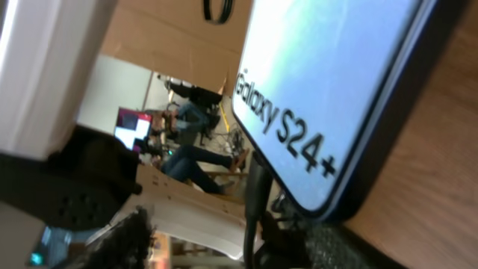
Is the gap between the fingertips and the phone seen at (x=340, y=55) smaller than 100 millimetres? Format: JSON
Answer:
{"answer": true}
